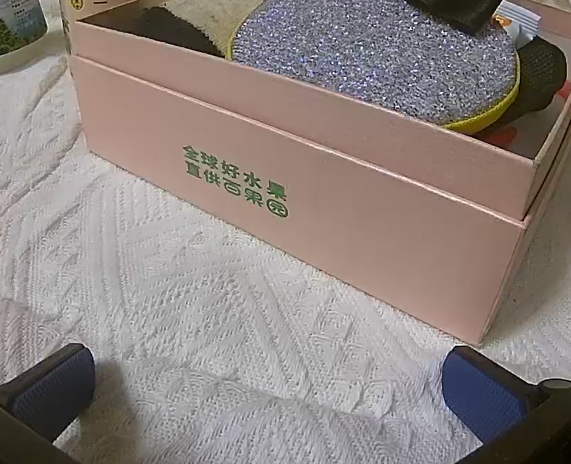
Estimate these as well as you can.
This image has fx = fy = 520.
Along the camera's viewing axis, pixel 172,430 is 14.4 centimeters out.
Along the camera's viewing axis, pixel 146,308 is 17.9 centimeters out.
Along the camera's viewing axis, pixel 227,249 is 20.2 centimeters out.
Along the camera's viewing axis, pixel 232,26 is 21.0 centimeters out.
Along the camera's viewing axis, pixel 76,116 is 27.7 centimeters out.
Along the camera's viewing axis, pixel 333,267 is 18.9 centimeters out.
